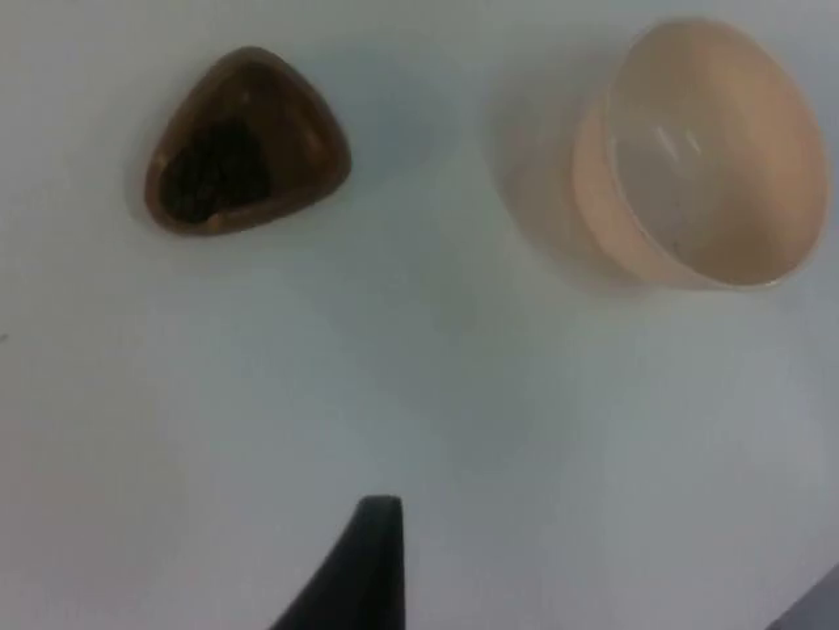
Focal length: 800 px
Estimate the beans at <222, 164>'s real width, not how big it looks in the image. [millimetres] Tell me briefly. roughly 49 millimetres
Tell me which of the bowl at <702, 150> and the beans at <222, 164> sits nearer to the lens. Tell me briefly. The beans is closer.
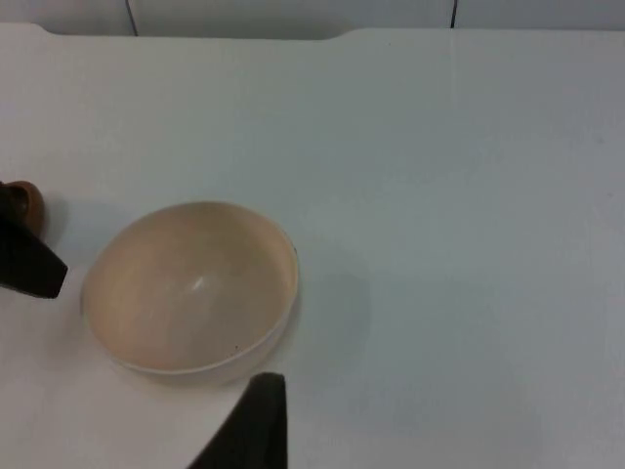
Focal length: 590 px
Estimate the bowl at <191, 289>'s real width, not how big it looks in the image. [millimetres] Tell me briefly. roughly 146 millimetres
